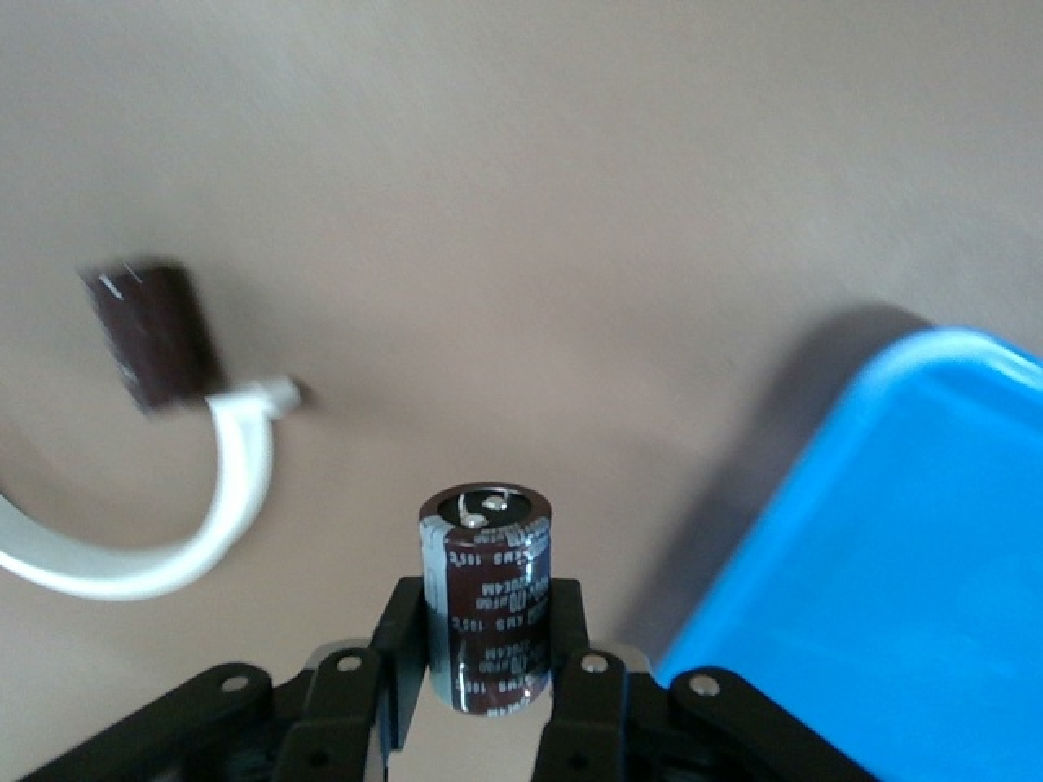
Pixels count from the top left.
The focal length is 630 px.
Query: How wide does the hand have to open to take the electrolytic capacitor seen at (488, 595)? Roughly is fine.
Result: 3 cm
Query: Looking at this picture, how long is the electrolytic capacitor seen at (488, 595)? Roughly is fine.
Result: 5 cm
